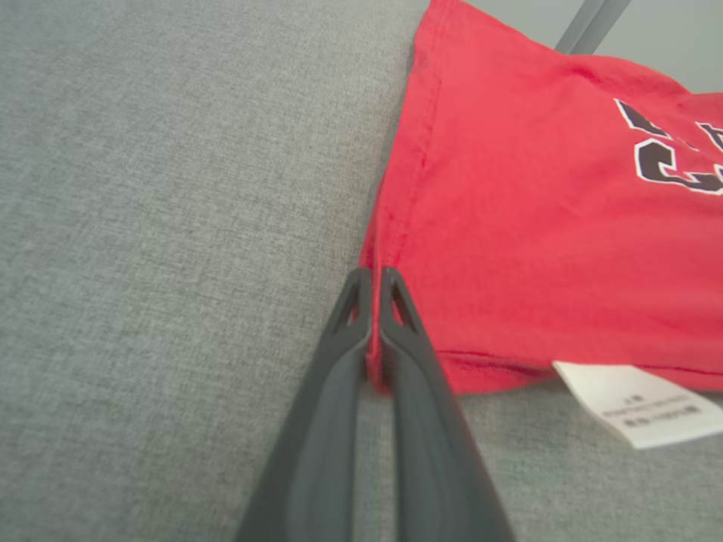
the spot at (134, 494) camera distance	0.084 meters.
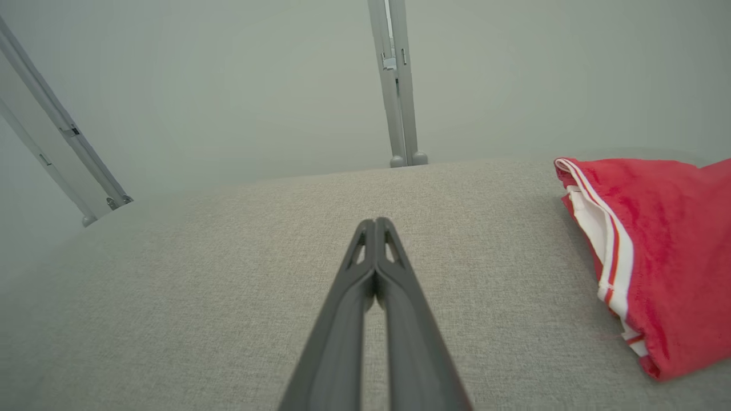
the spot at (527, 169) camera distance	0.374 meters.
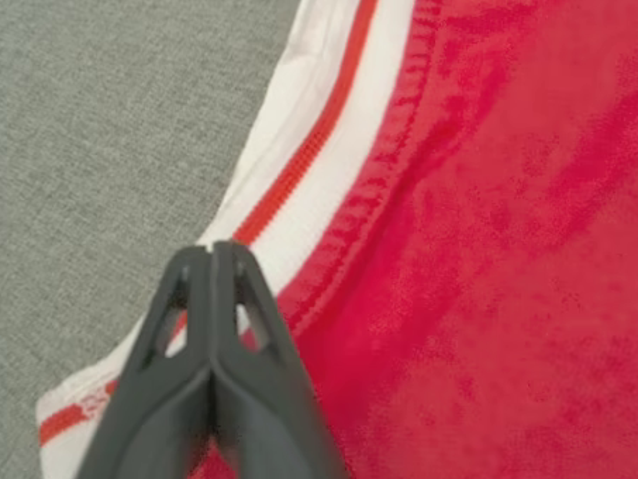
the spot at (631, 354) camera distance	0.118 meters.
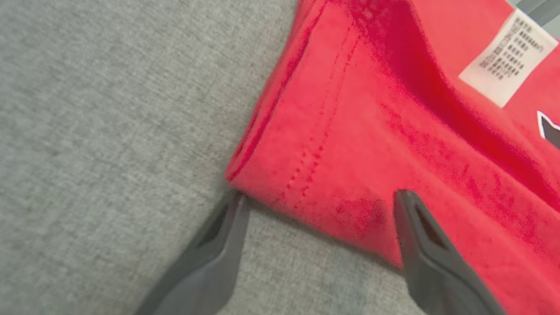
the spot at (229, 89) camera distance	0.111 meters.
